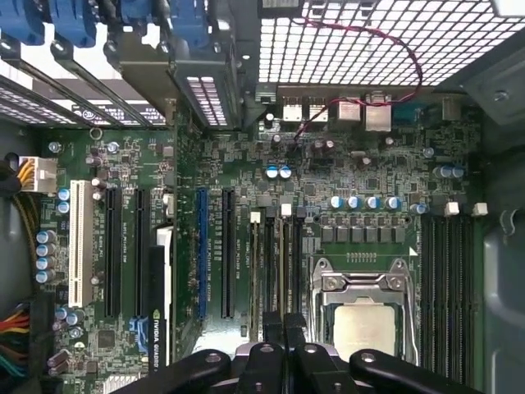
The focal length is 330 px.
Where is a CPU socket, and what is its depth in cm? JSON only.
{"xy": [362, 317], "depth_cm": 22.7}
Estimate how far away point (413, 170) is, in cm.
23.7
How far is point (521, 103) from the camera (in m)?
0.167
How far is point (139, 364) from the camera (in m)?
0.230
